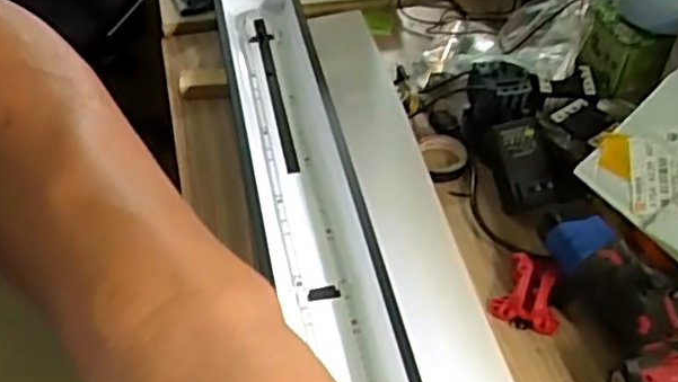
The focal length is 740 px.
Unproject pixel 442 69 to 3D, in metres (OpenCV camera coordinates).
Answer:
(0.118, -0.139, 0.842)

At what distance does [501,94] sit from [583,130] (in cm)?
8.6

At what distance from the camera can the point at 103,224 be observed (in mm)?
189

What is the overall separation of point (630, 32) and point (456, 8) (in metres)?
0.248

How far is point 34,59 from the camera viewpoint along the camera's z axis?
0.248 m

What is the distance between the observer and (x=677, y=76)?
0.694m

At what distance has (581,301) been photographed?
2.094 ft

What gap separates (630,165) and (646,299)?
131 mm

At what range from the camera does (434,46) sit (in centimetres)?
89.4

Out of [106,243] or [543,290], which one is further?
[543,290]

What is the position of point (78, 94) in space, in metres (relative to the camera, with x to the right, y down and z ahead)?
(-0.085, -0.032, 0.238)

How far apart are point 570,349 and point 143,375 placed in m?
0.536

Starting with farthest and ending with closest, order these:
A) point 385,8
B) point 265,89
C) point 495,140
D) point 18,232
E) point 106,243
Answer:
point 385,8 → point 265,89 → point 495,140 → point 18,232 → point 106,243

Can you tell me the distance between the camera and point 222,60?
0.877 m

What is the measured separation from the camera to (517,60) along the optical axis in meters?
0.776

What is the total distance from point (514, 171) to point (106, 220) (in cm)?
57.9

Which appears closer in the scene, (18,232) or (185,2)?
(18,232)

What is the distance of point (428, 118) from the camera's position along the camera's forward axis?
0.820m

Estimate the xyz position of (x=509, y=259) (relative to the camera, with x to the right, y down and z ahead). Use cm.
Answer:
(15.7, 6.3, 68.5)

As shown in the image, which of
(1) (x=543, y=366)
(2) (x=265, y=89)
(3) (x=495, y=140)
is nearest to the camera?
(1) (x=543, y=366)

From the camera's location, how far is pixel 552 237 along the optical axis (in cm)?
63.9

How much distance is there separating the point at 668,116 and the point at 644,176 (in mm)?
64

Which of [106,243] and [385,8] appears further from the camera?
[385,8]
